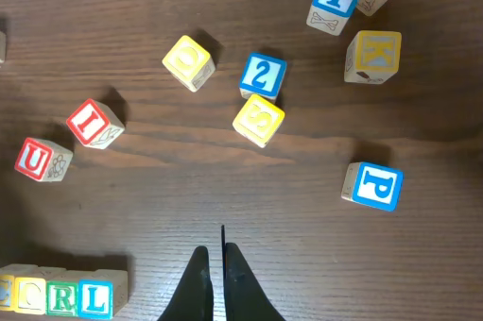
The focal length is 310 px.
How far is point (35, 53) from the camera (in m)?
0.30
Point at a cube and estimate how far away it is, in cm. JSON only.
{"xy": [374, 180], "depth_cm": 21.7}
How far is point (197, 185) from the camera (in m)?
0.27
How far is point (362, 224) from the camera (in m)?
0.24
